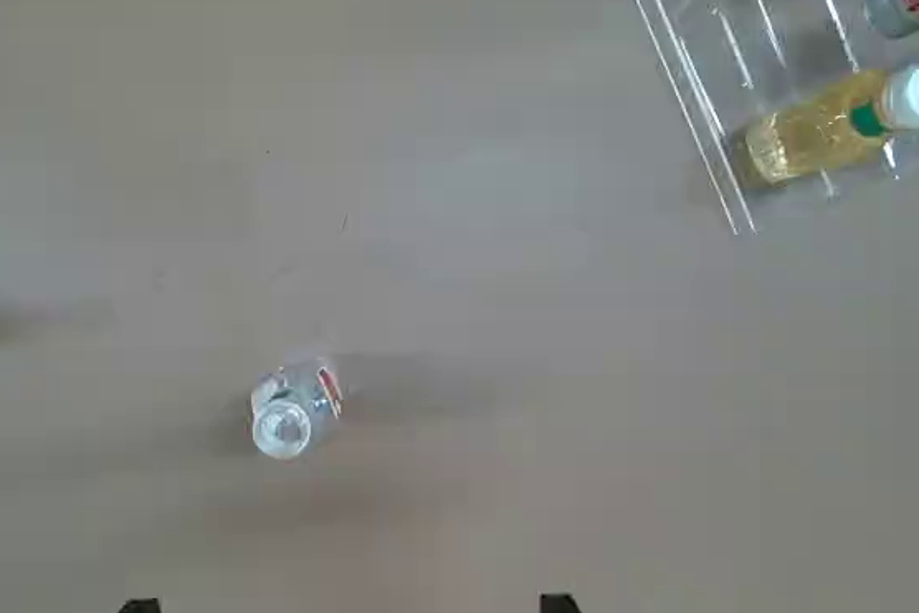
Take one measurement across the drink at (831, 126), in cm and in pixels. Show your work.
Actual size: about 6.2 cm
Endpoints: (816, 95), (849, 164)
Apparent size = sqrt((849 - 816)^2 + (164 - 95)^2) = 76 px
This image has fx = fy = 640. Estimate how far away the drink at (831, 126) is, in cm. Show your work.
Distance = focal length * actual size / apparent size = 640 * 6.2 / 76 = 52.2 cm
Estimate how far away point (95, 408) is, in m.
0.657
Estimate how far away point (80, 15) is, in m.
0.600
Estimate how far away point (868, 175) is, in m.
0.603
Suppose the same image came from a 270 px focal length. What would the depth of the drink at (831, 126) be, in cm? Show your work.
Distance = focal length * actual size / apparent size = 270 * 6.2 / 76 = 22.0 cm
